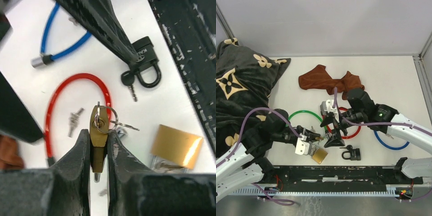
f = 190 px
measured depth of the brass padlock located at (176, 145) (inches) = 11.7
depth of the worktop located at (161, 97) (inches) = 13.4
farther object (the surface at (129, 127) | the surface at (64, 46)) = surface at (64, 46)
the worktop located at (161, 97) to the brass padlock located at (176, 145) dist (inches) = 3.5
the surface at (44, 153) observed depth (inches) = 17.6
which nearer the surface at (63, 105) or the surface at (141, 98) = surface at (141, 98)
